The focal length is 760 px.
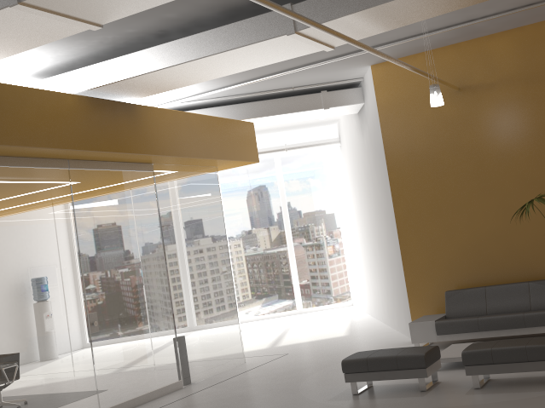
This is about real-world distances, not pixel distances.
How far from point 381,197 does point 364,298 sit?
495 centimetres

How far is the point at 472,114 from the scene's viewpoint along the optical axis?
451 inches

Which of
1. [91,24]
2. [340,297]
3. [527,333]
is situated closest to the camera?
[91,24]

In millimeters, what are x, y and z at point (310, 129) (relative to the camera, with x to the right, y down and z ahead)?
(901, -1796, 18044)

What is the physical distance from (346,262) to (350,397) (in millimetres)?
11664

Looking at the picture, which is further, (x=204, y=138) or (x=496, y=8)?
(x=204, y=138)

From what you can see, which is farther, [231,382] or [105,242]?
[231,382]

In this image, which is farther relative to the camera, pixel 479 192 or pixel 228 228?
pixel 228 228

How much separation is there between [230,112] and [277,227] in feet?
23.6

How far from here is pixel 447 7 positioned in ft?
26.2

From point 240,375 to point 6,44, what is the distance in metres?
6.03

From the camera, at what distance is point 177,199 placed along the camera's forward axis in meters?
11.6

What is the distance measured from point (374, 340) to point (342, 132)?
5.77 meters

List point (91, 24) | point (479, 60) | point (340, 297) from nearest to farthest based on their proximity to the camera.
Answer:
point (91, 24) < point (479, 60) < point (340, 297)

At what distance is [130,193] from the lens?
1066 centimetres

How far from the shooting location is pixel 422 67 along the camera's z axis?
465 inches

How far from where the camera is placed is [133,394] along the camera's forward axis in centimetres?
1007

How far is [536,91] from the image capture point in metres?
11.0

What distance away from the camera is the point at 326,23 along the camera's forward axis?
310 inches

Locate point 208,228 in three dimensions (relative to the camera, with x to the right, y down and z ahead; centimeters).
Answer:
(-102, 40, 1219)

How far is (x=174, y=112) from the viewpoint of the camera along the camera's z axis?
434 inches

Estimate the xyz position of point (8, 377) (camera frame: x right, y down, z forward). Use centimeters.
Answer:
(-286, 189, 840)

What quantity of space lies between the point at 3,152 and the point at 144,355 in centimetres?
345
